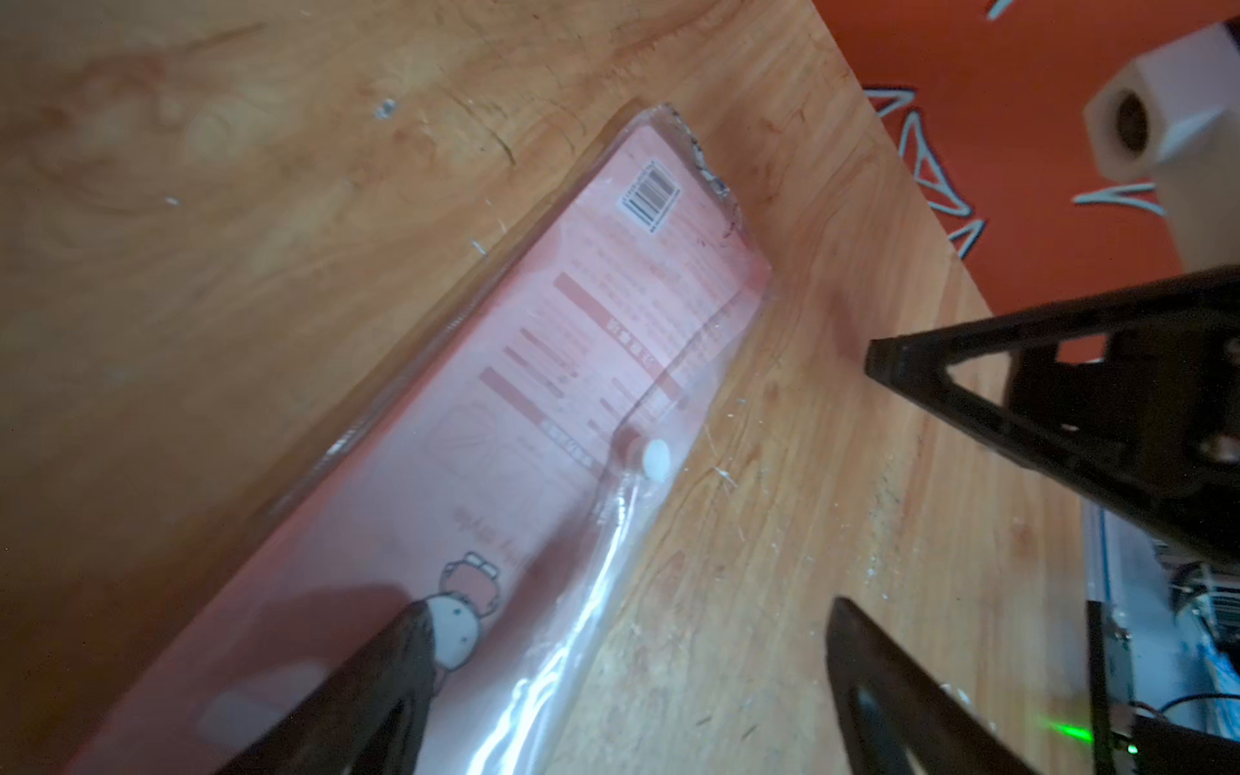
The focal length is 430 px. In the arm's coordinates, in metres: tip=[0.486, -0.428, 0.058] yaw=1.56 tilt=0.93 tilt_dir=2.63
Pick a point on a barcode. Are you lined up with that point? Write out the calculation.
Barcode: at (651, 195)
Going straight down, the gripper lands at: (562, 599)
Offset right in the picture ≈ 0.030 m
Offset up in the picture ≈ 0.136 m
Picture right, in the arm's axes = (cos(yaw), sin(yaw)) = (cos(1.56), sin(1.56)) = (0.011, 1.000)
Picture up, in the arm's axes = (-sin(yaw), cos(yaw)) = (-1.000, 0.011)
Move = offset right × picture right + offset up × picture up = 0.030 × (0.011, 1.000) + 0.136 × (-1.000, 0.011) = (-0.136, 0.031) m
Target = tip + move = (0.486, -0.428) + (-0.136, 0.031) = (0.350, -0.397) m
Distance to move = √((-0.136)² + 0.031²) = 0.139 m
Lined up (within 0.02 m)? 0.139 ≥ 0.02, so no
